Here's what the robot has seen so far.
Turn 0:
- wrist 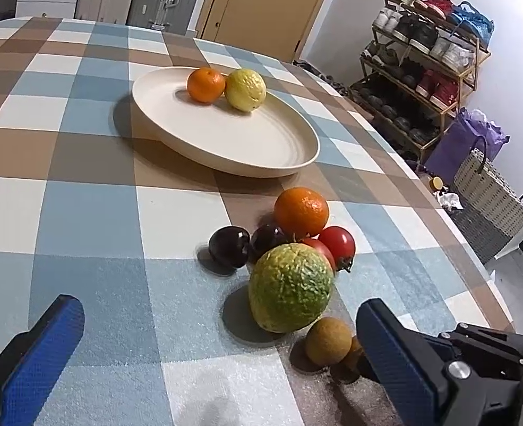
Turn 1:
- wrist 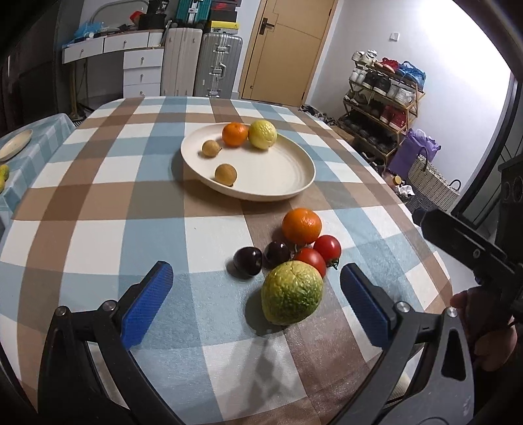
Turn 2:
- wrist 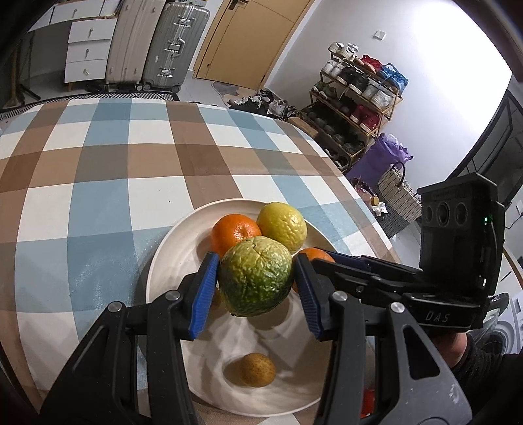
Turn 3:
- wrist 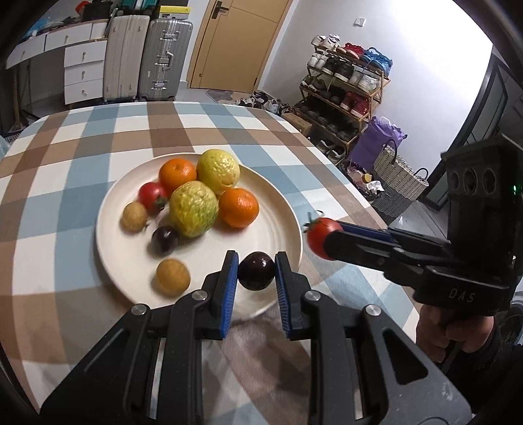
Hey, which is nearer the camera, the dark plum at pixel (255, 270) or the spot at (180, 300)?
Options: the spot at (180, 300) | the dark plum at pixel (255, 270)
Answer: the spot at (180, 300)
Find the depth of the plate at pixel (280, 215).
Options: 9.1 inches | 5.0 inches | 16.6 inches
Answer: 9.1 inches
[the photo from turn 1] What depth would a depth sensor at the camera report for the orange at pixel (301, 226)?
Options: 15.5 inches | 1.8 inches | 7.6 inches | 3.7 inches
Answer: 7.6 inches
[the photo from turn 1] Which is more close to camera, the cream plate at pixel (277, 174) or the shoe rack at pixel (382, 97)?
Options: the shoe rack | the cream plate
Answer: the cream plate
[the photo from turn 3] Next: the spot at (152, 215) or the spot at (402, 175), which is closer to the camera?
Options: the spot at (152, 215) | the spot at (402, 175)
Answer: the spot at (152, 215)
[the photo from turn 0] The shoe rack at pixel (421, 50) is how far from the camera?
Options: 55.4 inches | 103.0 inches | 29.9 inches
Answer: 55.4 inches
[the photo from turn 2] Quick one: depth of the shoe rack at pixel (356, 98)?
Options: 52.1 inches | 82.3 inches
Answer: 52.1 inches
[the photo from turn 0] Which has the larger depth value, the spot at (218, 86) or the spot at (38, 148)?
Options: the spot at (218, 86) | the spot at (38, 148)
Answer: the spot at (218, 86)
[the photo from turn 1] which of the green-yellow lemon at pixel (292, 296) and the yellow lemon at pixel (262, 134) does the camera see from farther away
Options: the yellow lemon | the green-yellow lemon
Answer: the yellow lemon
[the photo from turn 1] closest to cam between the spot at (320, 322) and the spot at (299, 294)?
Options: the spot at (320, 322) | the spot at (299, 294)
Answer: the spot at (299, 294)
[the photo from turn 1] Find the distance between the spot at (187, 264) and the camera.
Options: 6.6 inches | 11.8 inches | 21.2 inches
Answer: 6.6 inches
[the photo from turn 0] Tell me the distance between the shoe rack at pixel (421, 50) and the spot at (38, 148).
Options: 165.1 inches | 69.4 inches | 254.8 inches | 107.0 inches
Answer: 69.4 inches
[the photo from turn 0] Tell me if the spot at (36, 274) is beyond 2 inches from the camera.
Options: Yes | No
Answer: Yes
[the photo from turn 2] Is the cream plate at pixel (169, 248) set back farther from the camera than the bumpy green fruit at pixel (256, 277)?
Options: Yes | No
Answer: Yes
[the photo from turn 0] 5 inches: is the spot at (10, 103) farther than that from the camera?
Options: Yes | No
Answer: Yes
